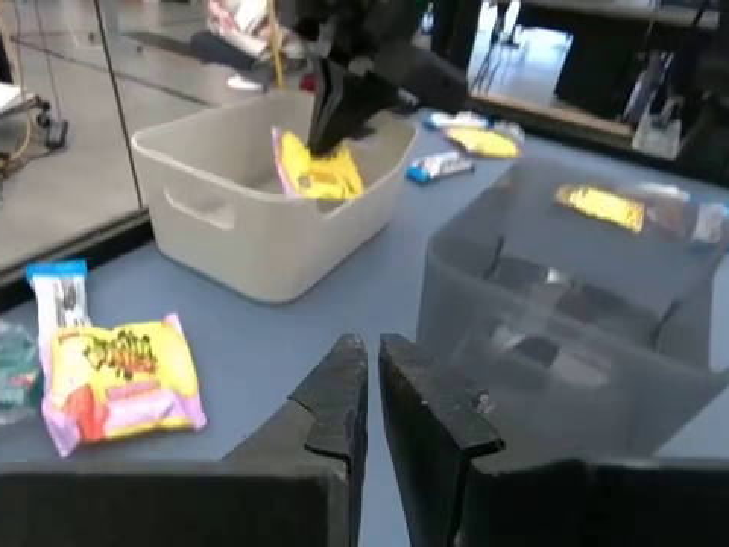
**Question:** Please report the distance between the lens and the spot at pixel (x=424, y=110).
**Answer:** 28.7 inches.

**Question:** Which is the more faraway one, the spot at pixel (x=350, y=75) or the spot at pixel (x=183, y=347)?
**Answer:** The spot at pixel (x=350, y=75).

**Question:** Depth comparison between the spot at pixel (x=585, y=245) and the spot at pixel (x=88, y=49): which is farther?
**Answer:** The spot at pixel (x=88, y=49).

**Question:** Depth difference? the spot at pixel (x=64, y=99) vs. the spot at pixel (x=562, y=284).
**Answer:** 103.4 inches.

